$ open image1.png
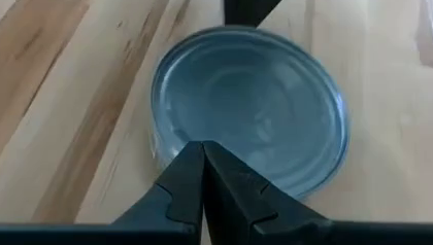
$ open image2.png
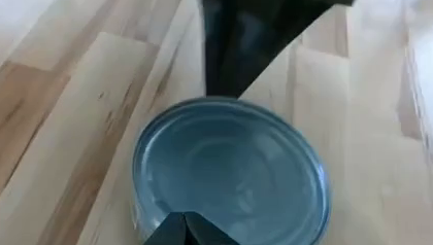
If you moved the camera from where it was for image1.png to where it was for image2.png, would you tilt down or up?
up
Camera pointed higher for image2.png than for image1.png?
yes
